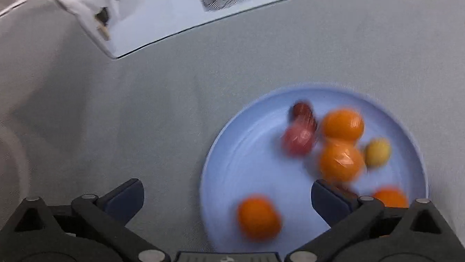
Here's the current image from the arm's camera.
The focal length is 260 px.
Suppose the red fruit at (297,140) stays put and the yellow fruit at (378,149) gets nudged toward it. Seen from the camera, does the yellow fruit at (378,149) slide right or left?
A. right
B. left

B

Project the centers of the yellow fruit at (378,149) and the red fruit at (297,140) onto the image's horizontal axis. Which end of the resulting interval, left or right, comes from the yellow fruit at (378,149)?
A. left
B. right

B

